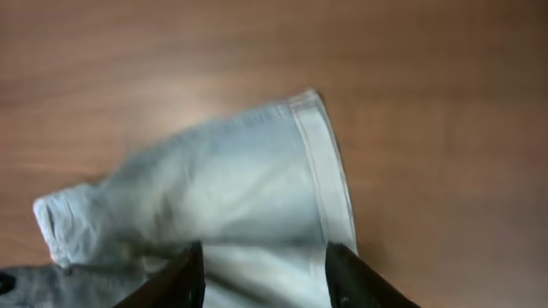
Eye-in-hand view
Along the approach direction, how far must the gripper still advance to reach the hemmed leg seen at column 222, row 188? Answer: 255 mm.
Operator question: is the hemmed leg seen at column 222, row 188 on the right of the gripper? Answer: Nope.
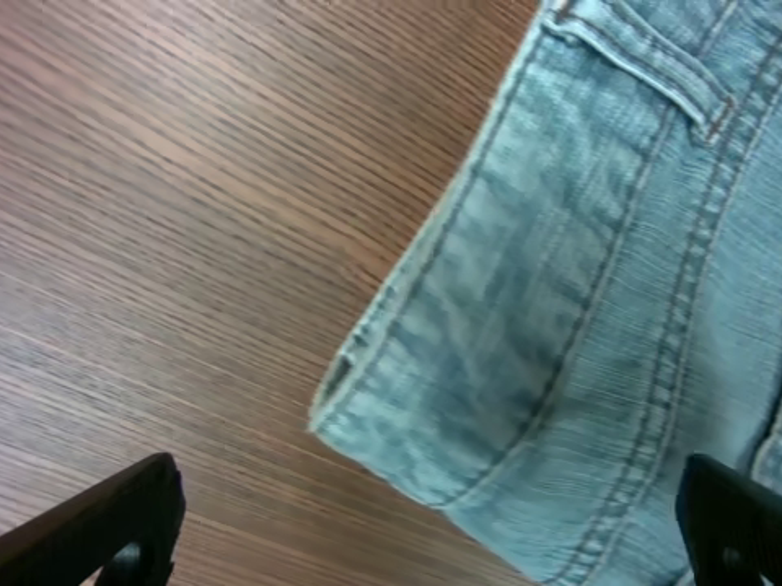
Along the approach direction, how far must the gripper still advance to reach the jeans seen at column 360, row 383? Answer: 18 mm.
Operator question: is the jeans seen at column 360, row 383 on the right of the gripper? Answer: Nope.
